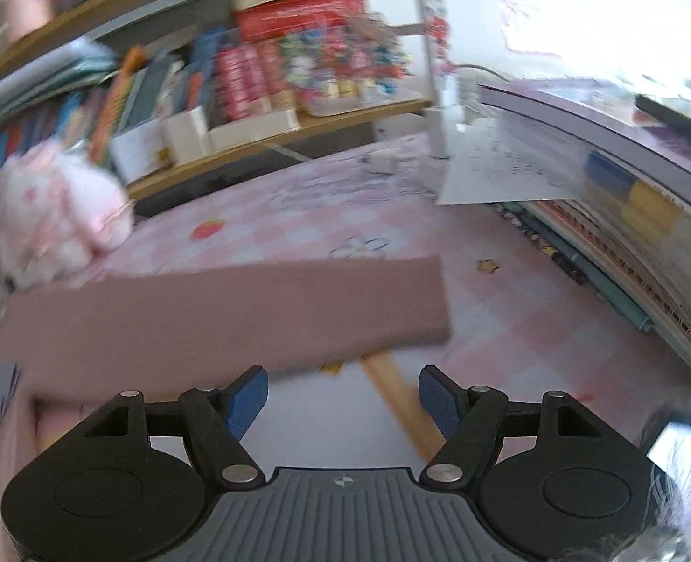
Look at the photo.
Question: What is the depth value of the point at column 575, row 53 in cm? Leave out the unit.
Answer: 79.0

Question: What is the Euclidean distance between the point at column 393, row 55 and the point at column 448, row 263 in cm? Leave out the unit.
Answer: 40.2

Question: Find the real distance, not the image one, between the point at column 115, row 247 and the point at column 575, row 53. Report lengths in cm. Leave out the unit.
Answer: 134.7

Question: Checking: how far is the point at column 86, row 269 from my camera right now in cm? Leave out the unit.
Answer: 33.3

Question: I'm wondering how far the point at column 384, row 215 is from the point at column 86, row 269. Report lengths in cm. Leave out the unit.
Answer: 34.7

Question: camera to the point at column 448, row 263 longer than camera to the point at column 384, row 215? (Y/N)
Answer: N

